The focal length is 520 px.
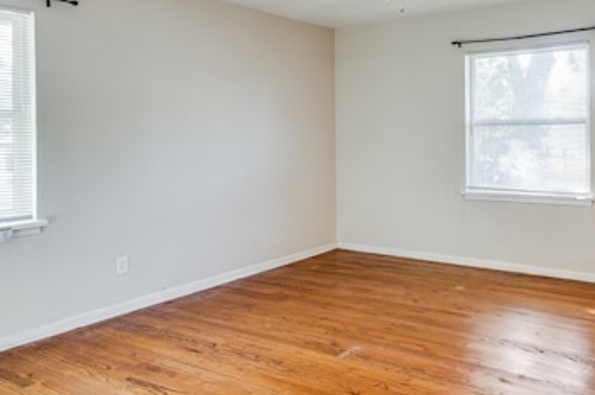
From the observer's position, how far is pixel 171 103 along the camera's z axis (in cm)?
429

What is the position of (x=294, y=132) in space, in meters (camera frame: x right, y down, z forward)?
(-0.01, -0.68, 5.38)

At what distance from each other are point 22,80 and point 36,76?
0.25 ft

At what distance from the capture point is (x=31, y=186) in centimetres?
360

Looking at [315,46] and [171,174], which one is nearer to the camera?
[171,174]

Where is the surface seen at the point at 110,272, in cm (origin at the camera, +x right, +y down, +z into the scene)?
(-131, 53, 403)

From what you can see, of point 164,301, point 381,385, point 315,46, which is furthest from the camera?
point 315,46

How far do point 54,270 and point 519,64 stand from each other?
160 inches

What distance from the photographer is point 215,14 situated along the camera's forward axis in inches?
179

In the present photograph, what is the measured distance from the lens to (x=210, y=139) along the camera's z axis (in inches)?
181

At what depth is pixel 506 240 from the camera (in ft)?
15.3

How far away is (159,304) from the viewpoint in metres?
4.26

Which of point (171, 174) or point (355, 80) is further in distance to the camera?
point (355, 80)

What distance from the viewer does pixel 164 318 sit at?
155 inches

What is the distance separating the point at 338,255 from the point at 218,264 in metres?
1.42

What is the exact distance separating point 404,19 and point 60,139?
10.9 ft

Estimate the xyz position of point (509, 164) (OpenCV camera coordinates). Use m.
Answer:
(1.99, -0.31, 4.62)

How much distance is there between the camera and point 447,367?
282cm

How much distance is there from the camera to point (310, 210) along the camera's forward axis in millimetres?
5633

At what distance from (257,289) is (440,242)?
6.21 feet

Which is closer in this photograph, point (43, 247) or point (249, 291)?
point (43, 247)

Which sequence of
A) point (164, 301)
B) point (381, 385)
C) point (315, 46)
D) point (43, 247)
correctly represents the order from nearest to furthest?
point (381, 385)
point (43, 247)
point (164, 301)
point (315, 46)

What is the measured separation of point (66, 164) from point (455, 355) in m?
2.78
